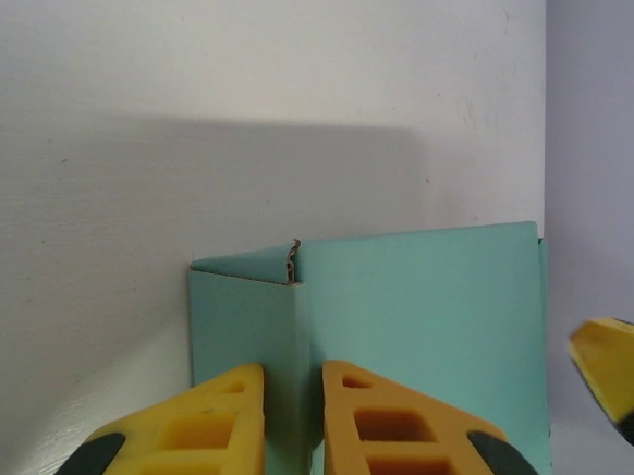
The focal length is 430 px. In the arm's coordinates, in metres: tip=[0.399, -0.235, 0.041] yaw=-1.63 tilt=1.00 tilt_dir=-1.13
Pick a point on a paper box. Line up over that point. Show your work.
Paper box: at (416, 317)
Going straight down, the gripper lands at: (204, 361)
Error right in the picture ≈ 0.029 m
Error up in the picture ≈ 0.012 m
Picture right, in the arm's axes = (cos(yaw), sin(yaw)) = (cos(-1.63), sin(-1.63)) = (-0.059, -0.998)
Picture up, in the arm's axes = (-sin(yaw), cos(yaw)) = (0.998, -0.059)
Move = error right · picture right + error up · picture up = 0.029 · (-0.059, -0.998) + 0.012 · (0.998, -0.059) = (0.010, -0.030) m
New position = tip + move = (0.399, -0.235) + (0.010, -0.030) = (0.409, -0.265) m
Distance to move = √(0.010² + (-0.030)²) = 0.032 m
Already lined up (within 0.02 m)? 0.032 ≥ 0.02, so no
